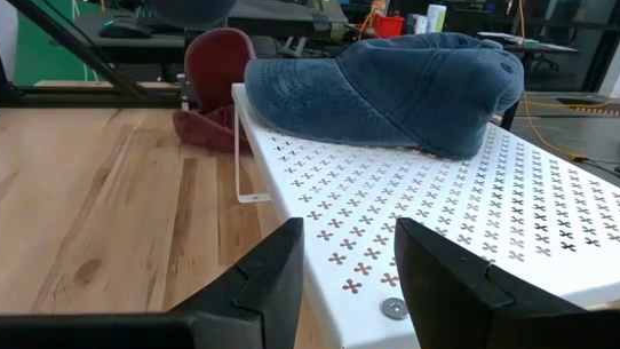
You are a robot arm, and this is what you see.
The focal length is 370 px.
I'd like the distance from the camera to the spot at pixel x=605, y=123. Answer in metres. 3.625 metres from the camera.
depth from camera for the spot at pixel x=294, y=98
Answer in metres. 0.264 metres, roughly.
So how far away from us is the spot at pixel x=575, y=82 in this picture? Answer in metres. Roughly 4.475 metres.
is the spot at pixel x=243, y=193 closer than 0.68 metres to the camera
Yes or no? Yes
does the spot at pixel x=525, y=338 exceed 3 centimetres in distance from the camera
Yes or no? Yes
